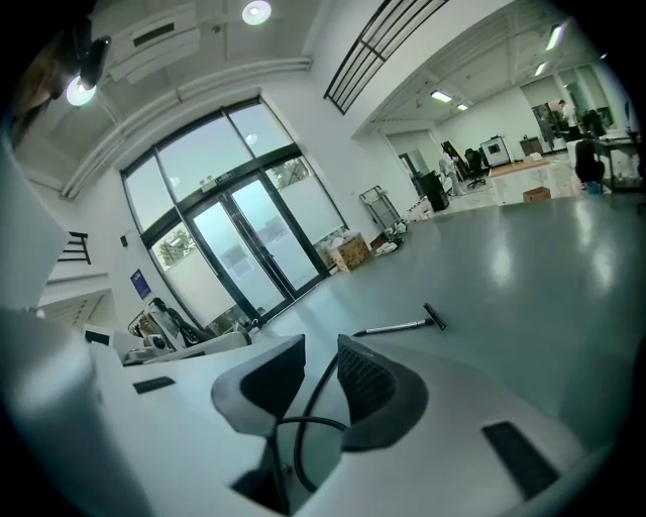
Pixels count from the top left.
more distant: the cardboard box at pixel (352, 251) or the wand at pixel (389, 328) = cardboard box
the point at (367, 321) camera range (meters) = 1.358
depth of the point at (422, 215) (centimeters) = 285.2
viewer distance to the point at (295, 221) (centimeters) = 273.6
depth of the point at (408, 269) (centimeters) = 171.1
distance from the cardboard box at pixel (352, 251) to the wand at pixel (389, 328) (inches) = 67.7
